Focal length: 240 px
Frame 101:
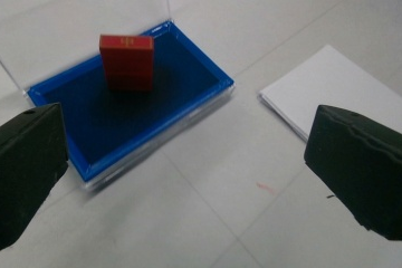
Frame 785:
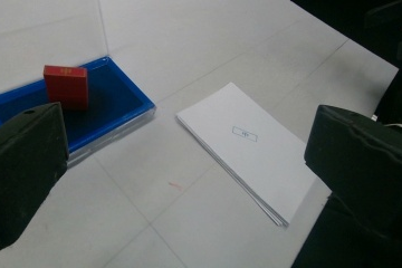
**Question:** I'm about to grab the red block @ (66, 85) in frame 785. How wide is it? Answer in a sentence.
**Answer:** It's about 3.3 cm across.

